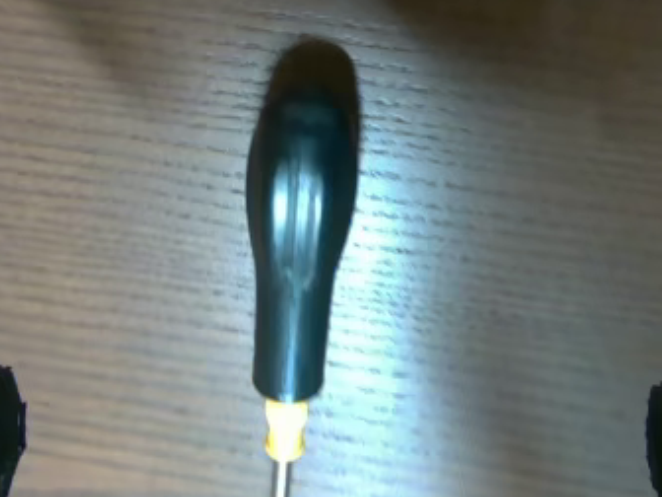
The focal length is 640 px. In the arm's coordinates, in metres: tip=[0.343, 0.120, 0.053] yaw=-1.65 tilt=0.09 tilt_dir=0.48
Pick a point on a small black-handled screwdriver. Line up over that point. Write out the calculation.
Small black-handled screwdriver: pixel (304, 148)
Spot straight below the gripper: (343, 253)
Offset right in the image ~ -0.008 m
Offset up in the image ~ 0.024 m
Image right, in the arm's axes = (cos(yaw), sin(yaw)) = (cos(-1.65), sin(-1.65)) = (-0.079, -0.997)
Image up, in the arm's axes = (-sin(yaw), cos(yaw)) = (0.997, -0.079)
Move = offset right * image right + offset up * image up = -0.008 * (-0.079, -0.997) + 0.024 * (0.997, -0.079) = (0.025, 0.006) m
Target = tip + move = (0.343, 0.120) + (0.025, 0.006) = (0.368, 0.126) m
Distance to move = sqrt(0.025**2 + 0.006**2) = 0.026 m
Lined up to begin with (within 0.02 m)? 0.026 >= 0.02, so no
